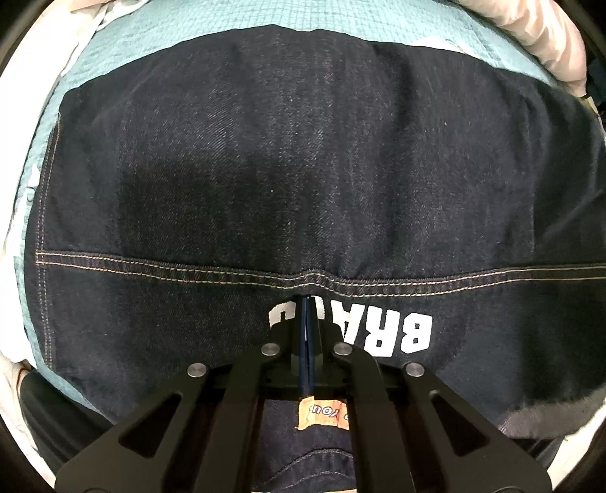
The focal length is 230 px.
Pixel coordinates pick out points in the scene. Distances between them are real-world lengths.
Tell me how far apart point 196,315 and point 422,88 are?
0.19 m

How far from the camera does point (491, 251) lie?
0.12 meters

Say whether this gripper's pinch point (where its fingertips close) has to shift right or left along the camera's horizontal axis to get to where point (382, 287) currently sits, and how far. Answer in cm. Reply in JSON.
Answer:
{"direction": "right", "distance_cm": 4.4}

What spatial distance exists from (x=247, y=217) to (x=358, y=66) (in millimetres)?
114

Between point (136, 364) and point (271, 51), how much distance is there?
21.5 cm

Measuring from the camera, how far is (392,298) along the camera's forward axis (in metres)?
0.12

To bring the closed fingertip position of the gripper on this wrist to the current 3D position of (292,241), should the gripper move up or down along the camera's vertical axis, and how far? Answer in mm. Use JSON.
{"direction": "up", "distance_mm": 37}

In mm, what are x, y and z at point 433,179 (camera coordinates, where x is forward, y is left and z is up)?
(114, -74, 37)

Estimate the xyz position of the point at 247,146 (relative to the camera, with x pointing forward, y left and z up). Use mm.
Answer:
(109, 28, 51)

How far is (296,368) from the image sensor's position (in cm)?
7.1

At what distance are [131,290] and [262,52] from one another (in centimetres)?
16.2

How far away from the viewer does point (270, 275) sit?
11.6 cm

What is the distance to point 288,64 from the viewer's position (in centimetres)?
10.6

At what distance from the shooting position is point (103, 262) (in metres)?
0.11

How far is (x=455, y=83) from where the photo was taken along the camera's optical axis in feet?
0.36

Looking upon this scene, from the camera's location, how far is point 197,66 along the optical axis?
0.10 meters

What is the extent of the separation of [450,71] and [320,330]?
0.19 meters

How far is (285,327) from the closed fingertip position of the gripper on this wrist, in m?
0.04

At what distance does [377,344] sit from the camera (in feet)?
0.40

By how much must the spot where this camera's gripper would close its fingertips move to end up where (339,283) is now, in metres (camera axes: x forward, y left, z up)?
(-0.011, -0.020, 0.015)

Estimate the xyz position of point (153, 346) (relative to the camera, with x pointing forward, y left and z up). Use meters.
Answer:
(0.109, 0.089, -0.060)

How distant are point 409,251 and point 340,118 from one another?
0.08 meters
